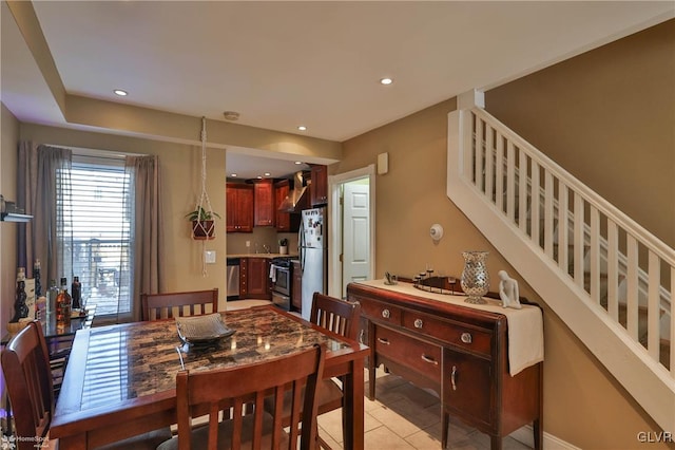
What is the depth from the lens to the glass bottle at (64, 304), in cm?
246.3
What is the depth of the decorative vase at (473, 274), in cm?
233.6
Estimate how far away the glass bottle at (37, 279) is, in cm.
247.1
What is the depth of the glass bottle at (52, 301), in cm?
250.0
